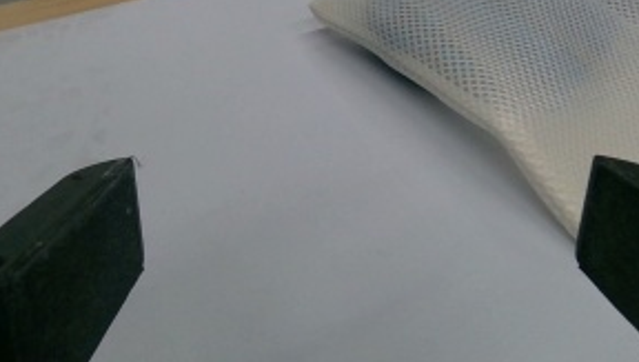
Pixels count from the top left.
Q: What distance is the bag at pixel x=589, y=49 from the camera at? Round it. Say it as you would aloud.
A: Twenty-six centimetres.
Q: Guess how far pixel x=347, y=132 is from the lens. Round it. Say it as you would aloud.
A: Twenty-five centimetres.
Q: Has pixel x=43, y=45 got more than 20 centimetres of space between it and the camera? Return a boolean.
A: True
